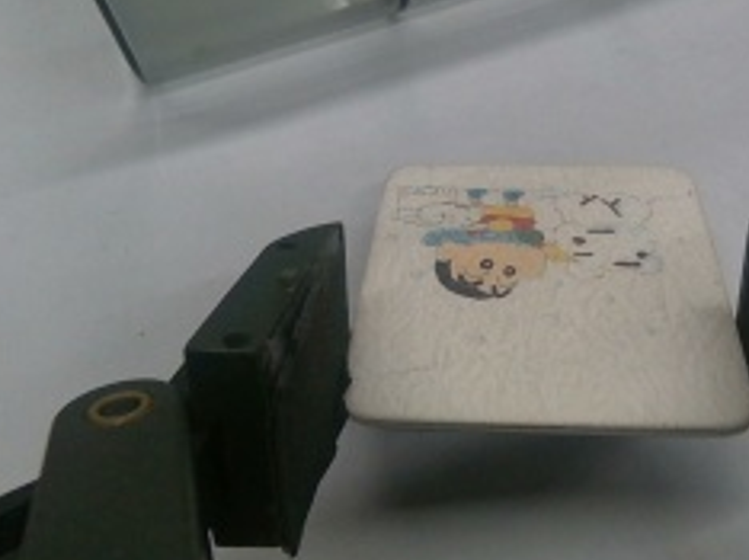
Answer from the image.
(1) Is the small white square tile more than 1 inch wide, edge to edge?
Solution: Yes
